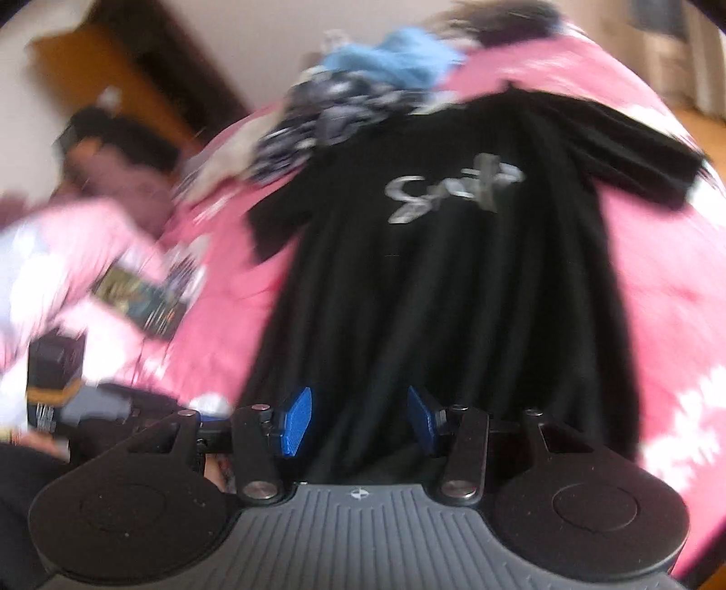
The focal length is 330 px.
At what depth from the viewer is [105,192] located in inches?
20.43

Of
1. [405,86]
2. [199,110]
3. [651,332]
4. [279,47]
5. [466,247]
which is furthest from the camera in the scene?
[199,110]

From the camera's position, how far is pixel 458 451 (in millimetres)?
71

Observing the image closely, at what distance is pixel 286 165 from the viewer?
1.746 ft

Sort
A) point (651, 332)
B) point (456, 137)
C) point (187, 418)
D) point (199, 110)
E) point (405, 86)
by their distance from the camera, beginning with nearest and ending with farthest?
point (187, 418) → point (651, 332) → point (456, 137) → point (405, 86) → point (199, 110)

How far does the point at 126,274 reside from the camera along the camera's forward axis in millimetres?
435

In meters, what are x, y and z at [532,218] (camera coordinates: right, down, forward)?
(0.155, -0.088, 0.268)

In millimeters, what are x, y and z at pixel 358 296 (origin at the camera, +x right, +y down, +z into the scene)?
(-1, -19, 312)

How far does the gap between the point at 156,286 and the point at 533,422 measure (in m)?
0.530

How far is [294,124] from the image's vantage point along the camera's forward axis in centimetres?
50.3

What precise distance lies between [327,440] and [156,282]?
39.5 cm

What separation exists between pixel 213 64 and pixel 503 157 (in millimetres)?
2170

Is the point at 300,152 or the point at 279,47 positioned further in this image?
the point at 279,47

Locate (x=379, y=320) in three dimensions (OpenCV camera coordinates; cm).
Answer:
(1.6, 0.3, 28.5)

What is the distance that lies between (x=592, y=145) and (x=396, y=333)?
30.5 cm

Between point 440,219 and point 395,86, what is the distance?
318 millimetres

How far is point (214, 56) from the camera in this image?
150.8 cm

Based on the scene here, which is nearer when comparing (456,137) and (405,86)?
(456,137)

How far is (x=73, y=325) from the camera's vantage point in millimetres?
354

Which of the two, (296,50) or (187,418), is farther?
(296,50)

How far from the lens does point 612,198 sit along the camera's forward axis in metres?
0.239

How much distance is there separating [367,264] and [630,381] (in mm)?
253

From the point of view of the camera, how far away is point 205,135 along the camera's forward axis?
2.147m
